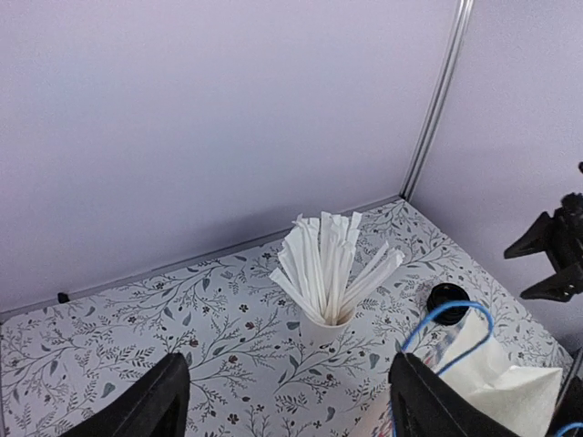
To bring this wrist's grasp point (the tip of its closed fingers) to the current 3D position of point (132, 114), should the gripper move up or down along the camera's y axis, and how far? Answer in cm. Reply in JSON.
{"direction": "up", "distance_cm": 20.3}

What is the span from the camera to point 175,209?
56.2 centimetres

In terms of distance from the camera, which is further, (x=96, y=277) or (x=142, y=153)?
(x=96, y=277)

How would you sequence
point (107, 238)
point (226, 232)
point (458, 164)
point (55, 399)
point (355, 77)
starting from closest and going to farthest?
point (55, 399) → point (107, 238) → point (355, 77) → point (226, 232) → point (458, 164)

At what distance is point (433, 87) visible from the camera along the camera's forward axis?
0.747m

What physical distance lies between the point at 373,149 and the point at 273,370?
57.3cm

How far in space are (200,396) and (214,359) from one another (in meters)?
0.072

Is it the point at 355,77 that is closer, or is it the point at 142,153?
the point at 142,153

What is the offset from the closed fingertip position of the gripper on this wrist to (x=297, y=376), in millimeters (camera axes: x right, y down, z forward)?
(14, 216, 371)

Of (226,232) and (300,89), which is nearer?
(300,89)

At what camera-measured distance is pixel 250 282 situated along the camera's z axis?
61.1 centimetres

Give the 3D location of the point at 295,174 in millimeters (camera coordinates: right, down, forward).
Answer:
(15, -87, 675)

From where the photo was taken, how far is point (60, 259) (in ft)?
1.546

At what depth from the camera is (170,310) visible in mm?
530

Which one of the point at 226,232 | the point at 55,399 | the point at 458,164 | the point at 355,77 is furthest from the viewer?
the point at 458,164

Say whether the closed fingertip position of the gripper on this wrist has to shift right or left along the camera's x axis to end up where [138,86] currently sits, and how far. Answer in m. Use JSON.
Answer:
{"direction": "left", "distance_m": 0.221}

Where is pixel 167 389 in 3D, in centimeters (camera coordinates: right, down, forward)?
(-3.5, 5.1, 7.5)

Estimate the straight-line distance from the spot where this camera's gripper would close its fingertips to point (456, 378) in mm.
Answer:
283

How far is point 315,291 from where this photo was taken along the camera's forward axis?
447 millimetres

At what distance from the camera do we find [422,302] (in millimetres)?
612

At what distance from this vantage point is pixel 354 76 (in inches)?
23.35

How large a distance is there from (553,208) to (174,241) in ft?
2.862

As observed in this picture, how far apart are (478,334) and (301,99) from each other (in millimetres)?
488

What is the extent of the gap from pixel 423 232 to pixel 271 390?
0.586 meters

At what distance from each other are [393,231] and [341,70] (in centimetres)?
43.7

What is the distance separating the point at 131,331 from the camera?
18.92 inches

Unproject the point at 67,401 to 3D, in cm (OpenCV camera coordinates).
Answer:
(-35.8, 30.4, 35.0)
